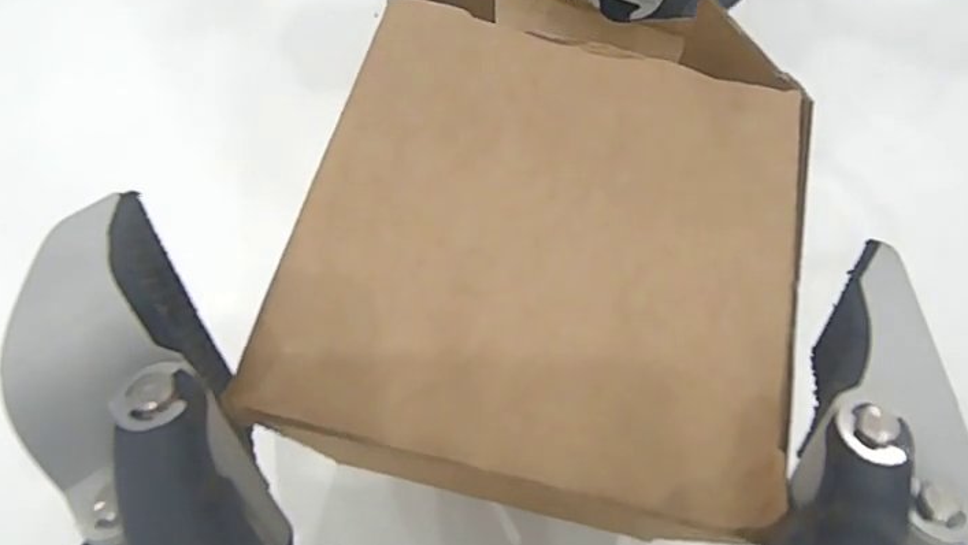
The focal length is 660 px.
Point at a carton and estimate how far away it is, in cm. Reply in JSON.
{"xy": [538, 260], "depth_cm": 10.0}
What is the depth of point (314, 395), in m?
0.090
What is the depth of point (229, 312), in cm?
17.6
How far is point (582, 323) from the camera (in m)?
0.097
